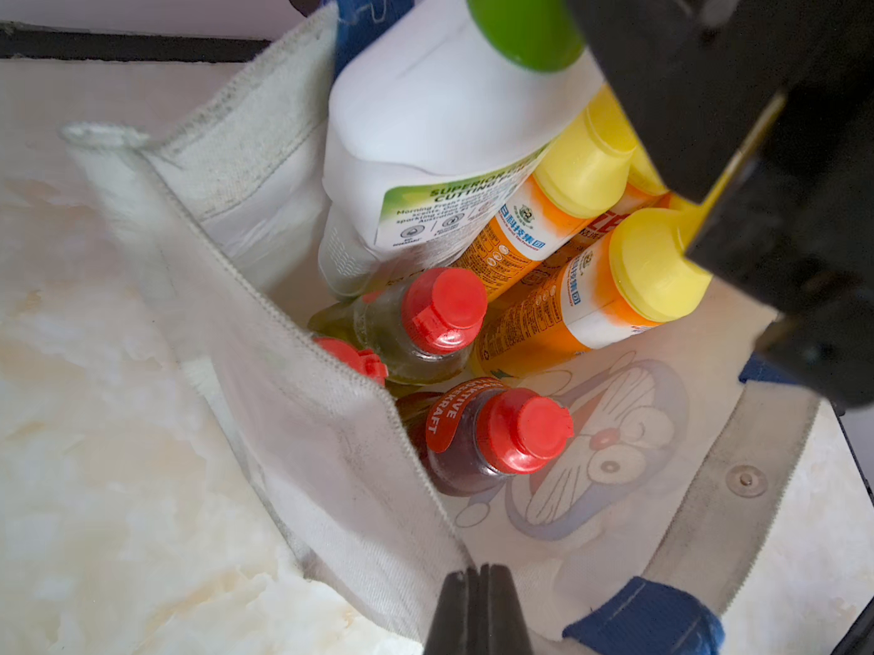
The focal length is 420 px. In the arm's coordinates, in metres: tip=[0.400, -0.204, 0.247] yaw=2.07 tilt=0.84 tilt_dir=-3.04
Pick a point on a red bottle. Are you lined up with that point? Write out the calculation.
Red bottle: at (496, 431)
Going straight down, the gripper lands at: (470, 597)
Offset right in the image ~ 0.030 m
Offset up in the image ~ 0.042 m
Image right, in the arm's axes = (cos(yaw), sin(yaw)) = (cos(2.07), sin(2.07)) = (-0.479, 0.878)
Image up, in the arm's axes = (-sin(yaw), cos(yaw)) = (-0.878, -0.479)
Move = offset right * image right + offset up * image up = 0.030 * (-0.479, 0.878) + 0.042 * (-0.878, -0.479) = (-0.051, 0.006) m
Goal = tip + move = (0.400, -0.204) + (-0.051, 0.006) = (0.349, -0.198) m
Length of the move = sqrt((-0.051)**2 + 0.006**2) = 0.051 m
Lined up (within 0.02 m)? 0.051 >= 0.02, so no
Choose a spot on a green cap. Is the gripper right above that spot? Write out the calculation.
Green cap: at (530, 29)
Going straight down, the gripper lands at: (470, 597)
Offset right in the image ~ -0.003 m
Offset up in the image ~ 0.110 m
Image right, in the arm's axes = (cos(yaw), sin(yaw)) = (cos(2.07), sin(2.07)) = (-0.479, 0.878)
Image up, in the arm's axes = (-sin(yaw), cos(yaw)) = (-0.878, -0.479)
Move = offset right * image right + offset up * image up = -0.003 * (-0.479, 0.878) + 0.110 * (-0.878, -0.479) = (-0.095, -0.055) m
Goal = tip + move = (0.400, -0.204) + (-0.095, -0.055) = (0.305, -0.259) m
Length of the move = sqrt((-0.095)**2 + (-0.055)**2) = 0.110 m
Lined up (within 0.02 m)? 0.110 >= 0.02, so no
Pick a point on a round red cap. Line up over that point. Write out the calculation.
Round red cap: at (447, 293)
Going straight down, the gripper lands at: (470, 597)
Offset right in the image ~ 0.010 m, after correcting for the viewing angle (in raw pixels, the point is left of the landing spot)
Offset up in the image ~ 0.091 m
Image right, in the arm's axes = (cos(yaw), sin(yaw)) = (cos(2.07), sin(2.07)) = (-0.479, 0.878)
Image up, in the arm's axes = (-sin(yaw), cos(yaw)) = (-0.878, -0.479)
Move = offset right * image right + offset up * image up = 0.010 * (-0.479, 0.878) + 0.091 * (-0.878, -0.479) = (-0.085, -0.035) m
Goal = tip + move = (0.400, -0.204) + (-0.085, -0.035) = (0.315, -0.239) m
Length of the move = sqrt((-0.085)**2 + (-0.035)**2) = 0.092 m
Lined up to begin with (within 0.02 m)? 0.092 >= 0.02, so no
